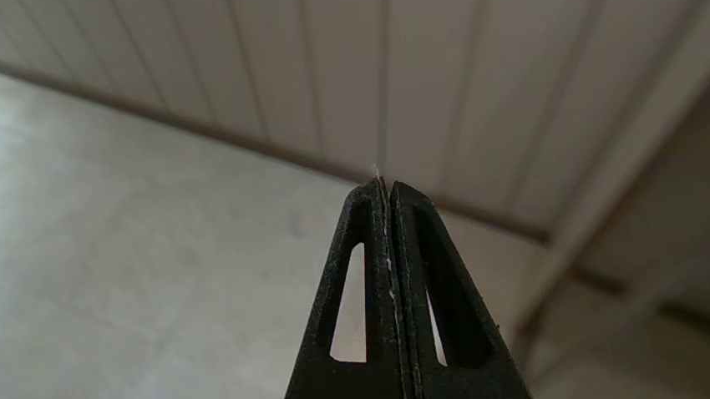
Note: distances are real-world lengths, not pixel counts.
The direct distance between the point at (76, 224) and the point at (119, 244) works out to 0.4 ft.
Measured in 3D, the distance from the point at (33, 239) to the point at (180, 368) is 1.7 ft.
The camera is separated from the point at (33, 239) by 4.2 ft.
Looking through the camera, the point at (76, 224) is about 4.2 ft away.
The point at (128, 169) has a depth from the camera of 4.4 ft.
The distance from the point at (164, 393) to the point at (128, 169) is 1.9 ft.
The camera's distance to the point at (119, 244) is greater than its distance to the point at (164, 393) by 0.5 ft.
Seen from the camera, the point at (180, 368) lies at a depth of 3.6 ft.
